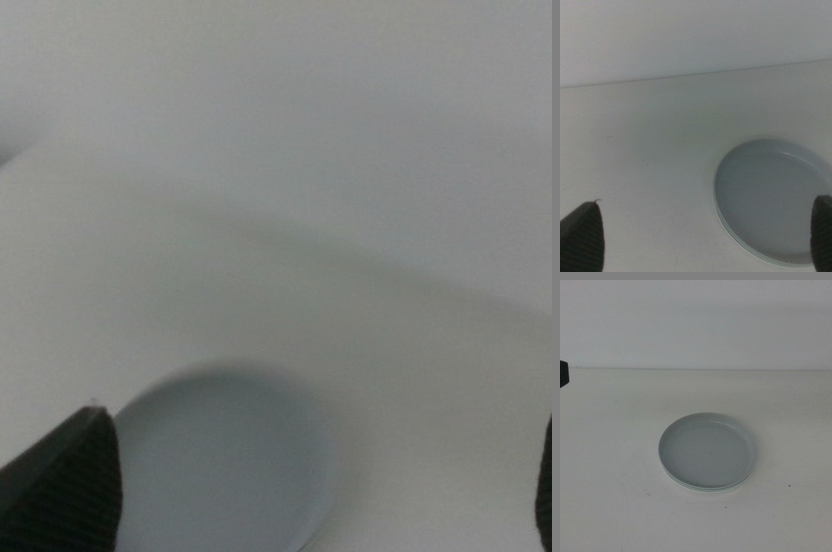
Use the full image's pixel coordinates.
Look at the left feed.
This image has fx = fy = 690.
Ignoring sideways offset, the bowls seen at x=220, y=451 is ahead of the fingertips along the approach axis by 36 cm.
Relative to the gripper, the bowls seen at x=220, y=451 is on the left.
